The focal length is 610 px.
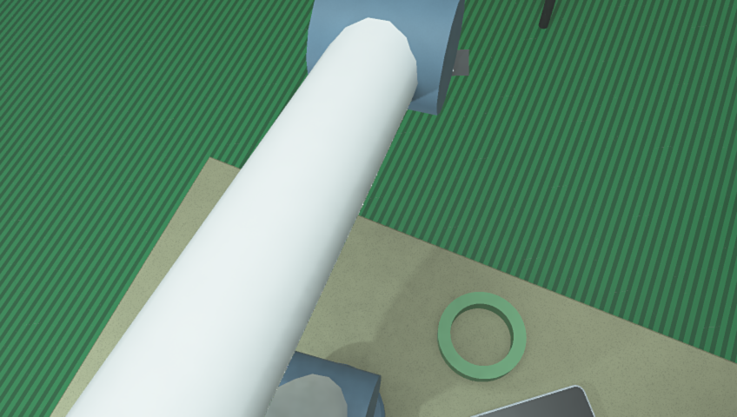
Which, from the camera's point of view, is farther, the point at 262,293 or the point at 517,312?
the point at 517,312

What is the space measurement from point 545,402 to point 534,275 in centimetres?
80.3

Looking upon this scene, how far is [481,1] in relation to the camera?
185.5cm

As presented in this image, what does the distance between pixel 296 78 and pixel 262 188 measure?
1524mm

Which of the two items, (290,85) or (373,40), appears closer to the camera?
(373,40)

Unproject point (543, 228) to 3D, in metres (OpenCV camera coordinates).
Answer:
(0.441, 0.051, 1.545)

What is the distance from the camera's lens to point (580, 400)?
720 millimetres

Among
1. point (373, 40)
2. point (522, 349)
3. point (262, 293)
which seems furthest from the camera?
point (522, 349)

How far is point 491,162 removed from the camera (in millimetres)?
1631

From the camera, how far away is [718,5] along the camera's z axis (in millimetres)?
1793

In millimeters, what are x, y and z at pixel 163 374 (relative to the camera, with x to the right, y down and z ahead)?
(-78, 64, 235)

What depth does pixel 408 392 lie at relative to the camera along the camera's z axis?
744 mm

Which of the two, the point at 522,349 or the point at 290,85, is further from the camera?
the point at 290,85

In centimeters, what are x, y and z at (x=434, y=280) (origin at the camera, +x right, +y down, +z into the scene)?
(8.5, 9.3, 79.9)

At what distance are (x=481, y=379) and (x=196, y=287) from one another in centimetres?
53.0

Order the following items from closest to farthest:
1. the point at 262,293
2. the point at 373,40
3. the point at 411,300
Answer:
the point at 262,293 < the point at 373,40 < the point at 411,300

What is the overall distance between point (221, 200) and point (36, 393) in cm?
140.9

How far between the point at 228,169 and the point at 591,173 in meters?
1.06

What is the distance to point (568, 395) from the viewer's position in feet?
2.37

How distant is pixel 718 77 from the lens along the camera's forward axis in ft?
5.55

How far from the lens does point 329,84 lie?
37.8cm

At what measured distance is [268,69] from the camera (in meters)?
1.80

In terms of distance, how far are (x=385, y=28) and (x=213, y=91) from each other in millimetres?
1445
